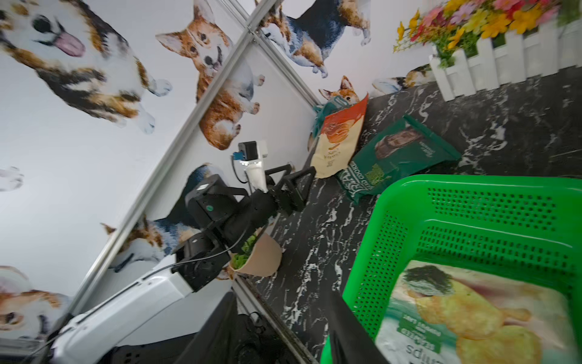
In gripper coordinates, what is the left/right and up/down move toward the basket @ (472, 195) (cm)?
The gripper should go 29.2 centimetres right and 6.7 centimetres down.
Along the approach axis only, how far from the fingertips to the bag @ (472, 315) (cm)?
I'd say 10.2 centimetres.
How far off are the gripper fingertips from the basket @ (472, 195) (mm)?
Approximately 368 millimetres.
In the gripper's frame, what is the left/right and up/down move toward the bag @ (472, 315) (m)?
Aligning the claw with the bag @ (472, 315) in the gripper's frame takes 0.242 metres right and 0.167 metres down.
